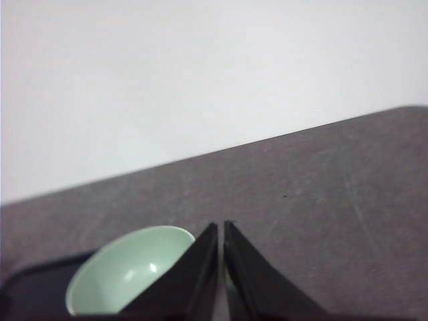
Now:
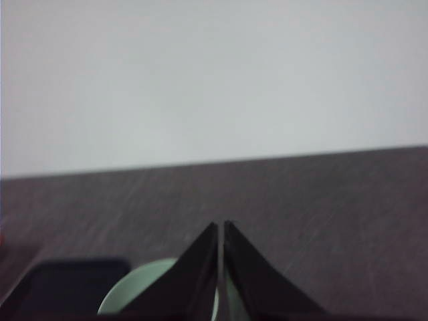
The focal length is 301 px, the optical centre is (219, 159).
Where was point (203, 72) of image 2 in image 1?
[168, 65]
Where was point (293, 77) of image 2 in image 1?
[257, 56]
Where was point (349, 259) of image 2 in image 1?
[335, 205]
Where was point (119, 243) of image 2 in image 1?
[101, 238]
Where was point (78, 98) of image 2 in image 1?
[49, 111]
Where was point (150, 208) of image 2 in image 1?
[132, 205]
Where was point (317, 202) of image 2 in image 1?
[300, 168]
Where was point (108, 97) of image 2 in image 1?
[78, 105]
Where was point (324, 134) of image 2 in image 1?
[297, 109]
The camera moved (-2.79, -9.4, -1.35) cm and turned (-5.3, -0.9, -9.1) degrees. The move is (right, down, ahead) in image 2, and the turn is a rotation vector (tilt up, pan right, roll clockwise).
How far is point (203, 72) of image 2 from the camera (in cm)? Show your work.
Same point in image 1: (168, 65)
Lens distortion: small
With the camera's turn undone = (168, 65) rotated by (5.3, 0.9, 9.1) degrees = (189, 27)
Parallax in y = 27 - 72 = -45 px
Pixels from centre = 27 - 159 = -132 px
Depth = (focal length * move down - pixels from centre * move ahead) / parallax = (301 * (-9.4) - (-132) * (-1.35)) / (-45) = (-2829.4 - 178.2) / (-45) = -3007.6 / (-45) = 66.8 cm
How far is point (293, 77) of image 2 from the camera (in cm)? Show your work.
Same point in image 1: (257, 56)
Lens distortion: small
With the camera's turn undone = (257, 56) rotated by (5.3, 0.9, 9.1) degrees = (282, 32)
Parallax in y = 32 - 77 = -45 px
Pixels from centre = 32 - 159 = -127 px
Depth = (focal length * move down - pixels from centre * move ahead) / parallax = (301 * (-9.4) - (-127) * (-1.35)) / (-45) = (-2829.4 - 171.45) / (-45) = -3000.85 / (-45) = 66.7 cm
